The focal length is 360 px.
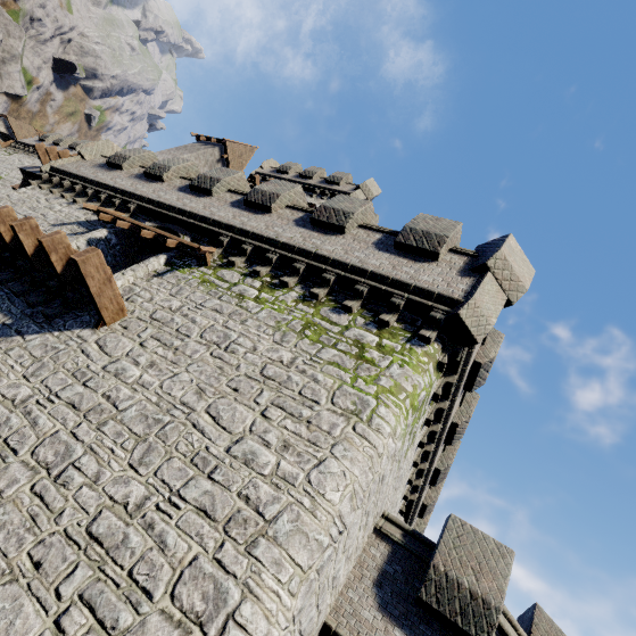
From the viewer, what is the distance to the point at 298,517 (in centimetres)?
525

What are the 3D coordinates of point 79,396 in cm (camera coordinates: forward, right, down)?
(696, -457, 150)

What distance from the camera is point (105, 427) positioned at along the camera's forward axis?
642 cm

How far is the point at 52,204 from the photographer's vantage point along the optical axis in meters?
14.8

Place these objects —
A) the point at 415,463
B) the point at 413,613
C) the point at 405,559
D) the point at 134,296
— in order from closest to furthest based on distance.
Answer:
the point at 413,613 < the point at 405,559 < the point at 134,296 < the point at 415,463

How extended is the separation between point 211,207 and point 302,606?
12.0 meters

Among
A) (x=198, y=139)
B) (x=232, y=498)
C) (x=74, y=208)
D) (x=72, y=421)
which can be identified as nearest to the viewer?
(x=232, y=498)

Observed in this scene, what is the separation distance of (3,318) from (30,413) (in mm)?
3731

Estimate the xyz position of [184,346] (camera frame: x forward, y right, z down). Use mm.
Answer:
(8064, -2945, 624)

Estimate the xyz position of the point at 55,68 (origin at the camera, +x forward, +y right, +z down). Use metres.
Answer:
(73.11, -53.18, -50.53)

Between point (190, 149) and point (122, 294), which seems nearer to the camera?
point (122, 294)

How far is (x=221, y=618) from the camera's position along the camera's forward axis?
4335mm

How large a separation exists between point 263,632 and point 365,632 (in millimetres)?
3831

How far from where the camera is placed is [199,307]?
30.2 feet

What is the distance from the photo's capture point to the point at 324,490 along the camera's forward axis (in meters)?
5.59

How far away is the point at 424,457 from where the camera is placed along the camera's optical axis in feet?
38.0

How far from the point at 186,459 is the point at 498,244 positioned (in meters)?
9.24

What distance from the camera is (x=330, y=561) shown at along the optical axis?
5.55m

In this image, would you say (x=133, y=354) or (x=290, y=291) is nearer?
(x=133, y=354)

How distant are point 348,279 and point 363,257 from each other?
1042 mm

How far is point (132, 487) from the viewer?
5.57 m

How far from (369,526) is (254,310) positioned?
5491 mm
